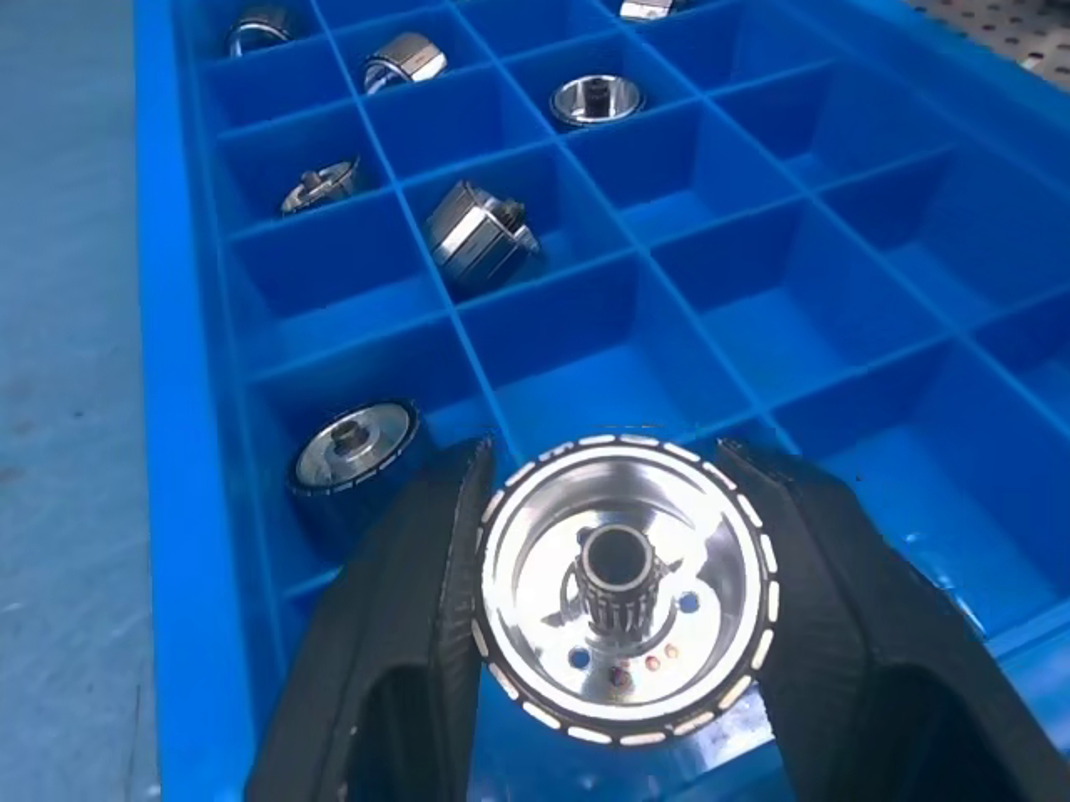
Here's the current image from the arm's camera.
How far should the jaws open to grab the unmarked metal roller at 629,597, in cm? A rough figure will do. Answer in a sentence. I'd say 4 centimetres.
